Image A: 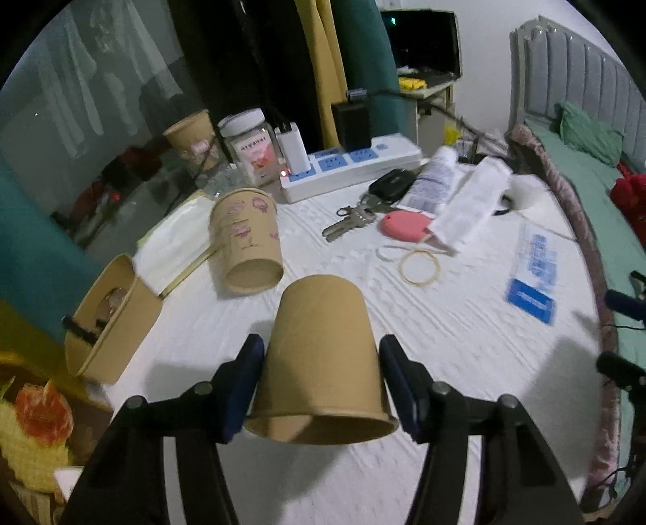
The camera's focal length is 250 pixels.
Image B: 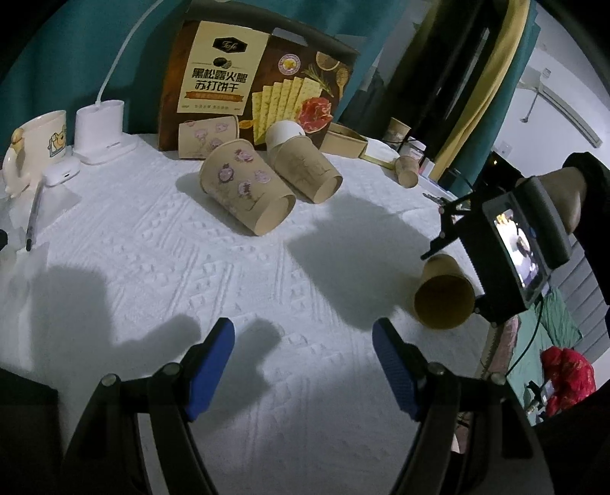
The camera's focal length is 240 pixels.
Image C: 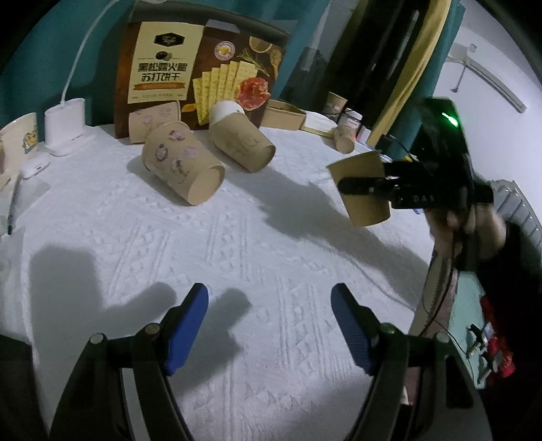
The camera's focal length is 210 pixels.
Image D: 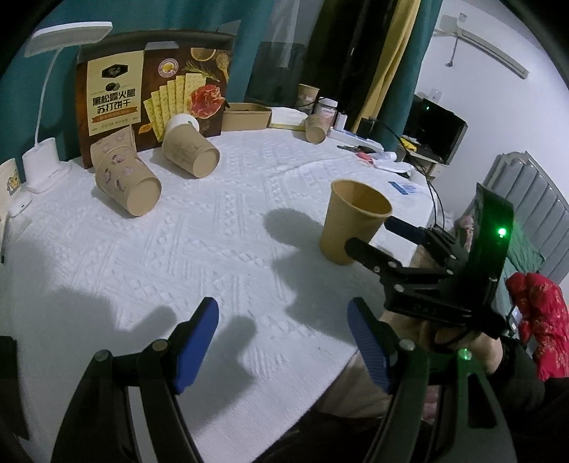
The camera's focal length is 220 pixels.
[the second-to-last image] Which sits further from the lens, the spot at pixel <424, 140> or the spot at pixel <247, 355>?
The farther one is the spot at pixel <424, 140>.
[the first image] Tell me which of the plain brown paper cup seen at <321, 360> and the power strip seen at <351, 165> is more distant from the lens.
It's the power strip.
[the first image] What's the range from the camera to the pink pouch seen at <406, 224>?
About 230 mm.
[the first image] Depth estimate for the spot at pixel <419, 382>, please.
I'd estimate 79 mm.
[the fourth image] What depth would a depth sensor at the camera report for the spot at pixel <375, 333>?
The spot at pixel <375, 333> sits about 80 mm away.
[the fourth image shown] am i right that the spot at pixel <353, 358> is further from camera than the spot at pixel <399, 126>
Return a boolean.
False
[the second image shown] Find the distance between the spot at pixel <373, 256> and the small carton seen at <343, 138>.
I'd say 348 mm.
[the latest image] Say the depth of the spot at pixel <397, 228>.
That's 238 mm.
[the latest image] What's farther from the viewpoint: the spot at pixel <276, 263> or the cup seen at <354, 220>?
That would be the spot at pixel <276, 263>.
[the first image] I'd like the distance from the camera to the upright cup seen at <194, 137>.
277 mm.
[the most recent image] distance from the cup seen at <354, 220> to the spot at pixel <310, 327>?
Somewhere around 107 mm.
